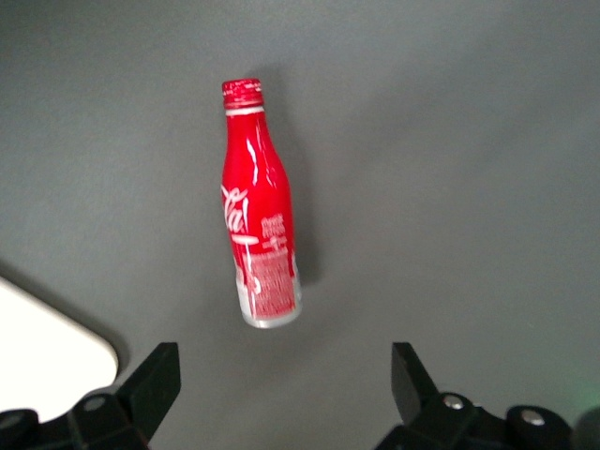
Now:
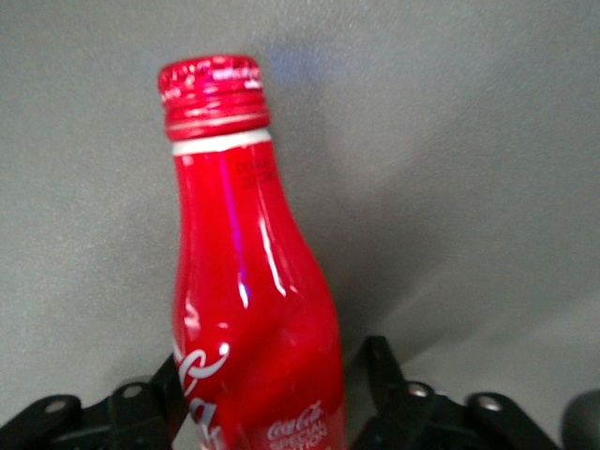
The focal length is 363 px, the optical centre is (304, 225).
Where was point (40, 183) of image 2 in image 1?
[157, 127]
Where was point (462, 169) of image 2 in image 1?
[347, 126]
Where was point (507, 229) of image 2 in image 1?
[368, 154]
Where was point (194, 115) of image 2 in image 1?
[236, 100]
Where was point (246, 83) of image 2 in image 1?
[256, 89]
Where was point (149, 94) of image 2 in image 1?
[210, 88]
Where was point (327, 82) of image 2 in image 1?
[287, 86]
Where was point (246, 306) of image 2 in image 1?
[254, 173]
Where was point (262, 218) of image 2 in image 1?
[260, 141]
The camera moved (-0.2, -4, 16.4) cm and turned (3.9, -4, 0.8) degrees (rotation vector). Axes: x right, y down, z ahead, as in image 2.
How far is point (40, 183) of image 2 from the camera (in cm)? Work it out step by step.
In image 1: (157, 127)
Lens distortion: small
With the camera's turn undone = (157, 127) rotated by (-3.9, 4, -0.8) degrees = (187, 157)
Disparity in x = 187 - 40 = 147 px
Pixels from centre = 187 - 304 = -117 px
Depth = (focal length * move right - pixels from centre * move ahead) / disparity = (363 * (-0.2) - (-117) * 16.4) / 147 = (-72.6 - (-1918.8)) / 147 = 1846.2 / 147 = 12.6 cm
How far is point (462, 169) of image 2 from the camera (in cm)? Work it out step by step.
In image 1: (347, 126)
Lens distortion: small
With the camera's turn undone = (347, 126) rotated by (-3.9, 4, -0.8) degrees = (371, 150)
Disparity in x = 371 - 462 = -91 px
Pixels from centre = 371 - 304 = 67 px
Depth = (focal length * move right - pixels from centre * move ahead) / disparity = (363 * (-0.2) - 67 * 16.4) / (-91) = (-72.6 - 1098.8) / (-91) = -1171.4 / (-91) = 12.9 cm
